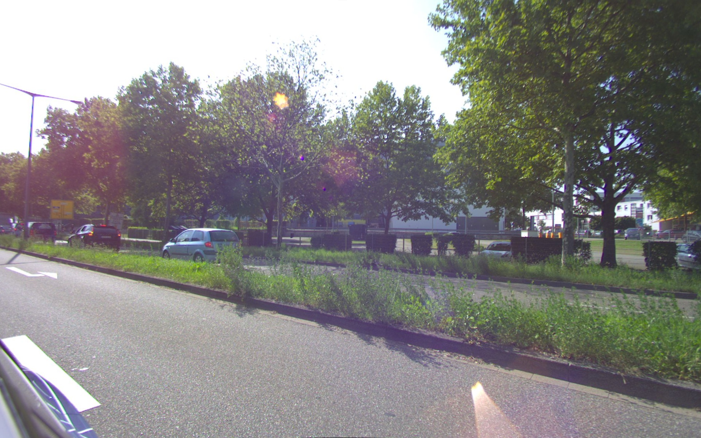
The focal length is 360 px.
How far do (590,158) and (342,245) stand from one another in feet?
54.6

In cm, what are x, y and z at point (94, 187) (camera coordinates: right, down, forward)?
(-2570, -308, 3617)

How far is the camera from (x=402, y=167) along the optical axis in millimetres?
25418

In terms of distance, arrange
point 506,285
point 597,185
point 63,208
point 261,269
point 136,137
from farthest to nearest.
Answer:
point 63,208 → point 136,137 → point 597,185 → point 506,285 → point 261,269

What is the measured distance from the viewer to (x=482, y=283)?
35.4ft

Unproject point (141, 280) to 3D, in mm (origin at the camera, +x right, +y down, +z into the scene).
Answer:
(-5400, 1545, 9341)

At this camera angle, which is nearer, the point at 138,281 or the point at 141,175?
the point at 138,281

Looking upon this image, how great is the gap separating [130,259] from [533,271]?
43.5ft

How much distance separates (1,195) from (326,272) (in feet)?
251

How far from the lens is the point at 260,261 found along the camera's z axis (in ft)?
28.4

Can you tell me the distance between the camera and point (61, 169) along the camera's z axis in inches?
1414

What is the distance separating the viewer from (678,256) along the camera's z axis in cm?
1585

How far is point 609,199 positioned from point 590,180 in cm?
350

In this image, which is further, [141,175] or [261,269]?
[141,175]

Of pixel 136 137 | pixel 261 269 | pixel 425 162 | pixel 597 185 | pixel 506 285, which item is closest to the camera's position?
pixel 261 269

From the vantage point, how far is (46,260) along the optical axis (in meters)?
15.5

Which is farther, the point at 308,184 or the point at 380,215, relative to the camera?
the point at 308,184

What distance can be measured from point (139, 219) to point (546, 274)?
71.7 meters

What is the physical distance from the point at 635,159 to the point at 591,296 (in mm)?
12093

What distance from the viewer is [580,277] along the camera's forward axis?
34.1 ft

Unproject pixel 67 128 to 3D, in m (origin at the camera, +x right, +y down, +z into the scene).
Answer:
(-28.65, -8.92, 36.43)

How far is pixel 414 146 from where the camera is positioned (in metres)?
26.4

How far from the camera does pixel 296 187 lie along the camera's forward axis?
34.2 meters
